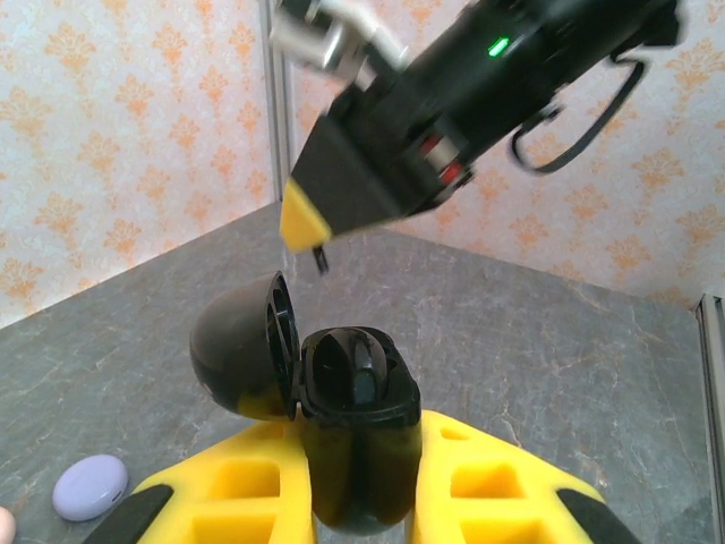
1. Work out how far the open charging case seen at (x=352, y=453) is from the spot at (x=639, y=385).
Roughly 49.3 cm in a straight line.
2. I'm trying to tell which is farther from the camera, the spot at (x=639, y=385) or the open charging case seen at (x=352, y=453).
I'd go with the spot at (x=639, y=385).
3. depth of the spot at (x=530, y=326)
Estimated at 53.9 cm.
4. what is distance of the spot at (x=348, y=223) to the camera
20.8 cm.
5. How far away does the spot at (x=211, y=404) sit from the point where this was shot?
Estimated at 42.3 cm.
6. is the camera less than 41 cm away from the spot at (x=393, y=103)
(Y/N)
Y
